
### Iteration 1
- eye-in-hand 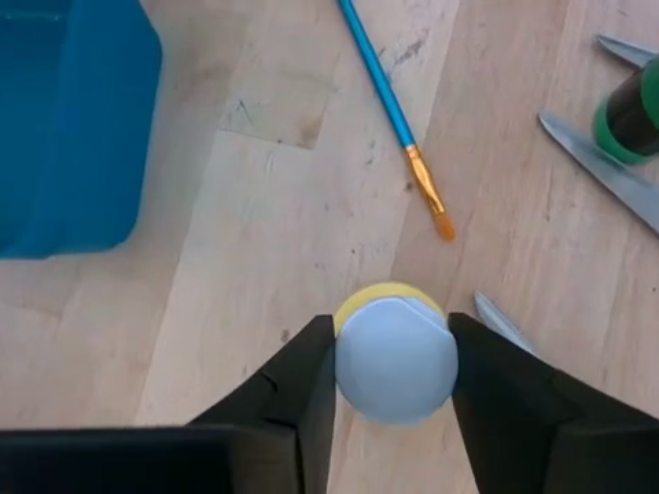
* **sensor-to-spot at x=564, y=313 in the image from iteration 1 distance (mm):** 182
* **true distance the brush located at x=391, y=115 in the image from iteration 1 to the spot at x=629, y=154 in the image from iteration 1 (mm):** 98

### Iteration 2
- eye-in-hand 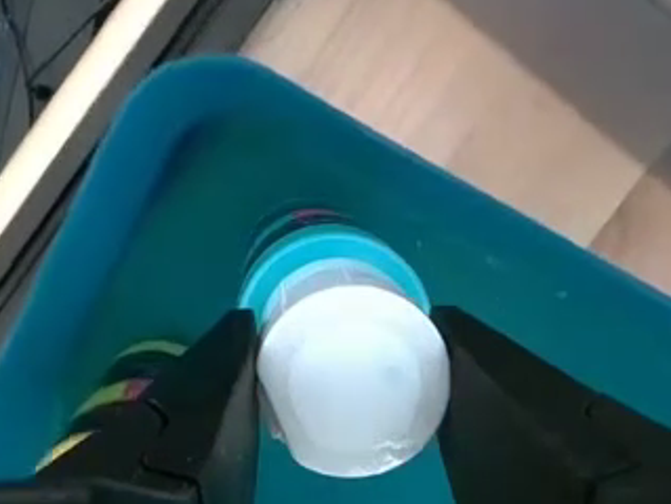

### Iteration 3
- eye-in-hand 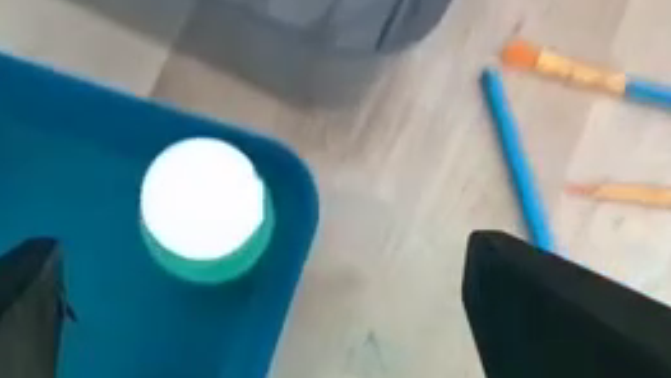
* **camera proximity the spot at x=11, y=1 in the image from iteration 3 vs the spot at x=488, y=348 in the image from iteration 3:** spot at x=488, y=348 in the image from iteration 3
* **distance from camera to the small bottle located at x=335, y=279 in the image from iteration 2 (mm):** 95

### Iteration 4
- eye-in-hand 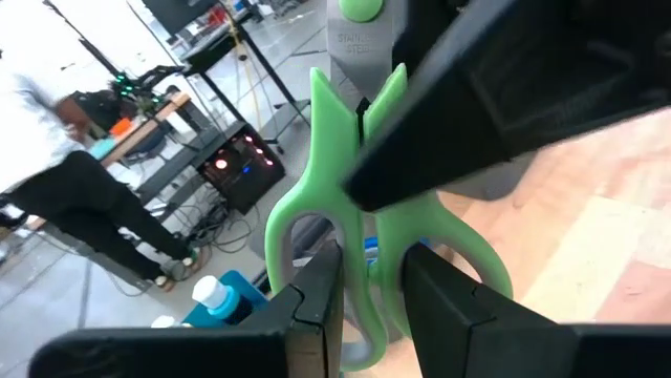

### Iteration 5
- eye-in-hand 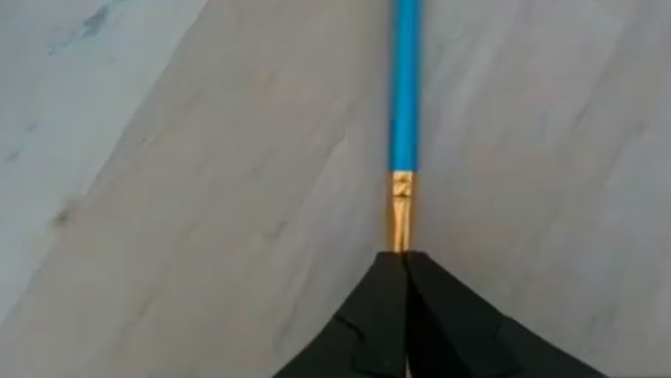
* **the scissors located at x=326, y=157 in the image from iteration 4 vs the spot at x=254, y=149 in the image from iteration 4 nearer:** scissors located at x=326, y=157 in the image from iteration 4
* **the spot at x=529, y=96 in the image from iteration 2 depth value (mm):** 191
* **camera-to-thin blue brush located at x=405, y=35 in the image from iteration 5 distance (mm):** 104
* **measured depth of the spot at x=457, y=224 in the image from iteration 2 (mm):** 184
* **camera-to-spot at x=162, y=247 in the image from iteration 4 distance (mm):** 2149
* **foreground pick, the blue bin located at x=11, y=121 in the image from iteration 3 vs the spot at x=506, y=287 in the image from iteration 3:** spot at x=506, y=287 in the image from iteration 3
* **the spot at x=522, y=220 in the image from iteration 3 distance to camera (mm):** 293
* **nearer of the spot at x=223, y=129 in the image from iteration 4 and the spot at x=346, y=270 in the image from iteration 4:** spot at x=346, y=270 in the image from iteration 4
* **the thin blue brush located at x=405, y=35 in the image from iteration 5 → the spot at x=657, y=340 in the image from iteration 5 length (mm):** 78
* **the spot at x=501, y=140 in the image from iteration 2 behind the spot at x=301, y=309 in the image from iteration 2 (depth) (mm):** 103
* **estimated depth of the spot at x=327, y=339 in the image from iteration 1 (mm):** 90
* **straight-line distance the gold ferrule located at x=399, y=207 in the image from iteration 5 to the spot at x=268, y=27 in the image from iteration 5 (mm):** 47
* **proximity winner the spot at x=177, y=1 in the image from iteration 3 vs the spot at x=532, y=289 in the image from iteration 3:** spot at x=532, y=289 in the image from iteration 3
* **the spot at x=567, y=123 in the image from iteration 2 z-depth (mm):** 193
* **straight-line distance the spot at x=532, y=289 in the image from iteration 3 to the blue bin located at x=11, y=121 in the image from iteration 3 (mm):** 222
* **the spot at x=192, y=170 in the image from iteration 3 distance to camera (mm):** 181
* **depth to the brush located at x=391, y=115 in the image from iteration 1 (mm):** 193
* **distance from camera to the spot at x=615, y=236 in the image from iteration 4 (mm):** 268
